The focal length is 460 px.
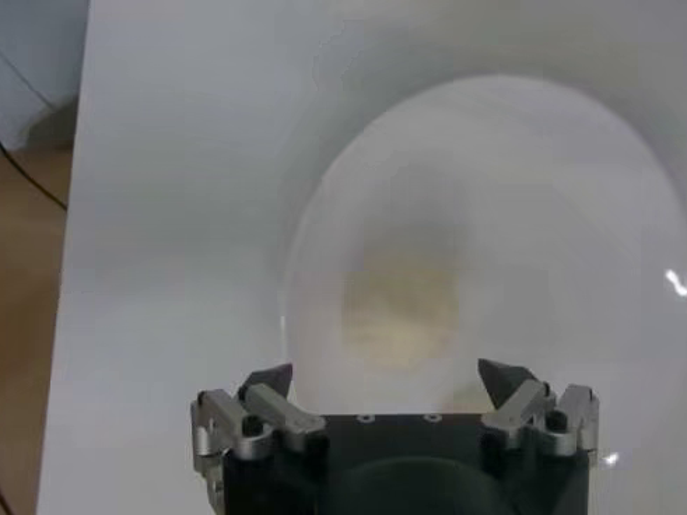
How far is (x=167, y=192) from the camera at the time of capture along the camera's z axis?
29.6 centimetres

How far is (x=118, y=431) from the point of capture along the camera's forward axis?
30.3cm

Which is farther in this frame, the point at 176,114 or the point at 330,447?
the point at 176,114

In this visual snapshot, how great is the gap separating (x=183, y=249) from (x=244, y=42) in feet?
0.447

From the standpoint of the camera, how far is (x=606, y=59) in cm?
33.7

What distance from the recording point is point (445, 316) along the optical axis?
13.01 inches

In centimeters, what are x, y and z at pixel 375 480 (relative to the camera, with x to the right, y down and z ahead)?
(0.9, 6.4, 13.1)

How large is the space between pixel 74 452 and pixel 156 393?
62 millimetres

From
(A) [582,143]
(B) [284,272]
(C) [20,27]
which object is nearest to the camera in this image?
(B) [284,272]

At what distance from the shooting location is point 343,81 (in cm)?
30.7

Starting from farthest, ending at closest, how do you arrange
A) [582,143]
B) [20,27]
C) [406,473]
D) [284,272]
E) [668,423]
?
1. [20,27]
2. [668,423]
3. [582,143]
4. [284,272]
5. [406,473]

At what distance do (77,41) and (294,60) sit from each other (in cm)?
62.6

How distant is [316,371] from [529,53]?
0.271 meters

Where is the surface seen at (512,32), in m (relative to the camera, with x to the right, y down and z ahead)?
(0.121, -0.160, 0.324)

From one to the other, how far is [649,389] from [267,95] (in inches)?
14.77

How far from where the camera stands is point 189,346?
30.6cm

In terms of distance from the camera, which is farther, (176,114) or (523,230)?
(523,230)

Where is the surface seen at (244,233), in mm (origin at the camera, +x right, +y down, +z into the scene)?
(-64, -16, 305)

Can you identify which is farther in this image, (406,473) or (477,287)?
(477,287)

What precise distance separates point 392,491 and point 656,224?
318mm

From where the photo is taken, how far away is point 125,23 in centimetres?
28.4

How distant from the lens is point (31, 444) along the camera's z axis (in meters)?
0.932

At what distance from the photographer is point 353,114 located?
310mm
